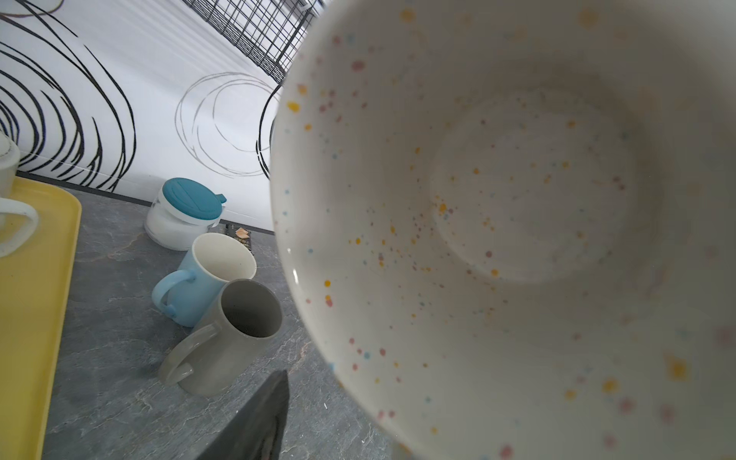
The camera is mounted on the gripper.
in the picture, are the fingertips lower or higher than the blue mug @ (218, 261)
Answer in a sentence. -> In the picture, the fingertips appear lower than the blue mug @ (218, 261).
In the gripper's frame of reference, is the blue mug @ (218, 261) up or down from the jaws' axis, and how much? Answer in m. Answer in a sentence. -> The up/down offset of the blue mug @ (218, 261) from the tool axis, in the tool frame, is 0.103 m down.
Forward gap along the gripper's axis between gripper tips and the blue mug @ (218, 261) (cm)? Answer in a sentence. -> In the pointing direction, the distance still to close between the jaws and the blue mug @ (218, 261) is 24.4 cm.
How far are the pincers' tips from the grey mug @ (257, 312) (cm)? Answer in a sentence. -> The Euclidean distance from the gripper fingertips to the grey mug @ (257, 312) is 28.1 cm.
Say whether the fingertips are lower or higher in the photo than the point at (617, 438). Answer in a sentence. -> In the photo, the fingertips appear higher than the point at (617, 438).
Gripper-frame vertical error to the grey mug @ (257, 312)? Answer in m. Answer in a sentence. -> In the gripper frame, the vertical correction needed to align with the grey mug @ (257, 312) is 0.146 m down.
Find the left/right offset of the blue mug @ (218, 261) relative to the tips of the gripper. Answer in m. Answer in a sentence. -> The arm's lateral step to align the jaws with the blue mug @ (218, 261) is 0.200 m to the left.
